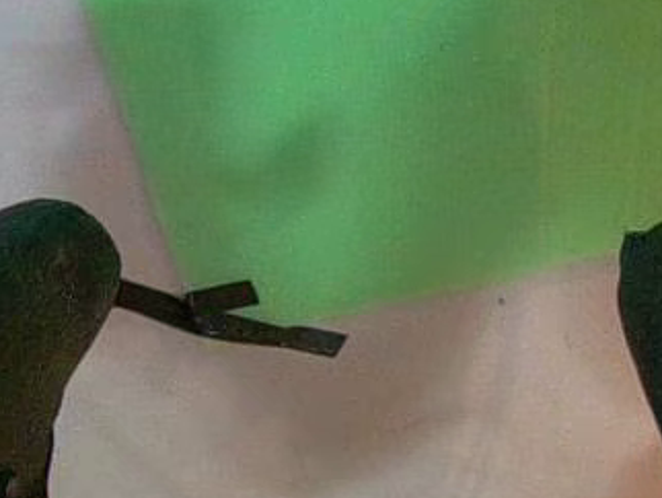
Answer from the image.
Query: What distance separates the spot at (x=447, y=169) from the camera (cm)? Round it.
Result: 33 cm
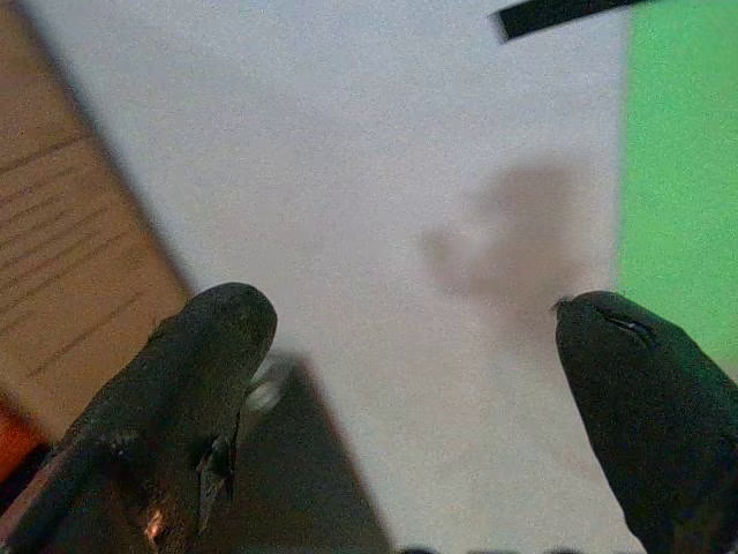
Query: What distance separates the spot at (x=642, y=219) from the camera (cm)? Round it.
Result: 29 cm
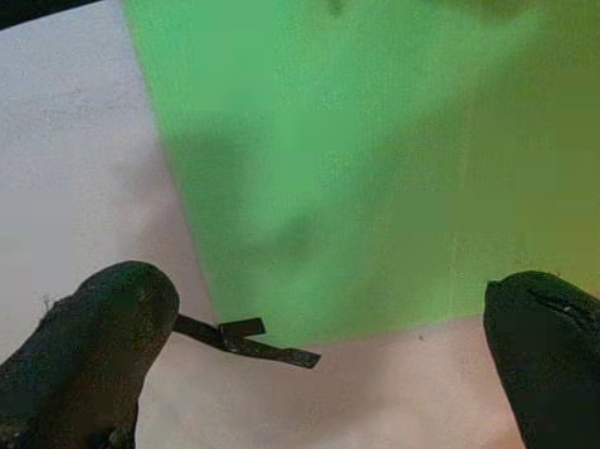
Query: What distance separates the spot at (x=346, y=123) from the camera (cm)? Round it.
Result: 27 cm
